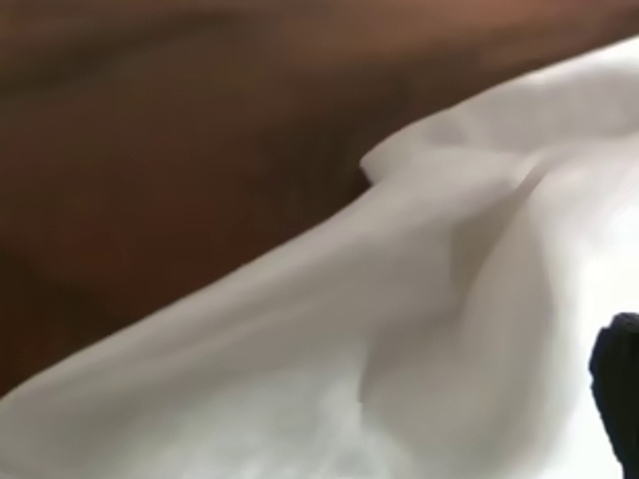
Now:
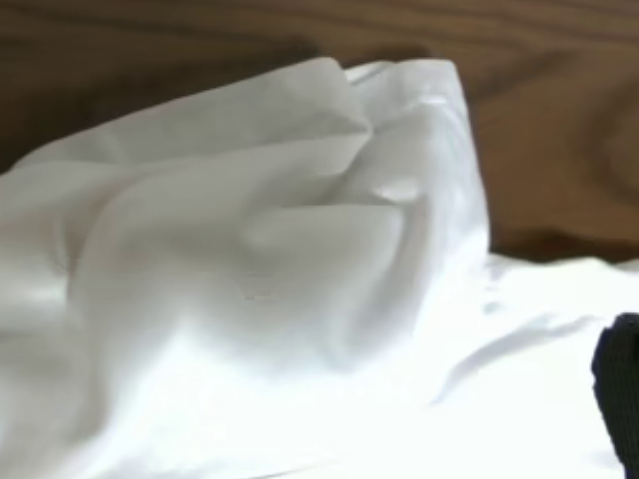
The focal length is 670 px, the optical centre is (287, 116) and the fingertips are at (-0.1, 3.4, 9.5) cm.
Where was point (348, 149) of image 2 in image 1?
out of view
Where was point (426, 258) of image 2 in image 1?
out of view
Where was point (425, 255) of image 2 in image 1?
out of view
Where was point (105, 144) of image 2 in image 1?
[466, 127]
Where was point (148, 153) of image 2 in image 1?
[516, 137]
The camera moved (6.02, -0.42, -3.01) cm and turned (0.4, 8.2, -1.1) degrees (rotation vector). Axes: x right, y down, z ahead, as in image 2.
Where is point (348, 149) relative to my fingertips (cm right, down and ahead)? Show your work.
Match in image 1: out of view, so can't triangulate
Estimated depth: about 18.1 cm
Right of the camera = (x - centre x) * depth / focal length = (348 - 287) * 18.1 / 670 = 1.6 cm
Down from the camera = (y - centre y) * depth / focal length = (149 - 116) * 18.1 / 670 = 0.9 cm
From the fingertips = (right, down, depth) - fingertips = (1.6, 0.9, 18.1) - (-0.1, 3.4, 9.5) = (1.7, -2.5, 8.6) cm
Between the fingers? no
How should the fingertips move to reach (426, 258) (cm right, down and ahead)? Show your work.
Match in image 1: out of view, so can't triangulate
Estimated depth: about 17.3 cm
Right of the camera = (x - centre x) * depth / focal length = (426 - 287) * 17.3 / 670 = 3.6 cm
Down from the camera = (y - centre y) * depth / focal length = (258 - 116) * 17.3 / 670 = 3.7 cm
From the fingertips = (right, down, depth) - fingertips = (3.6, 3.7, 17.3) - (-0.1, 3.4, 9.5) = (3.7, 0.3, 7.8) cm
Between the fingers? no
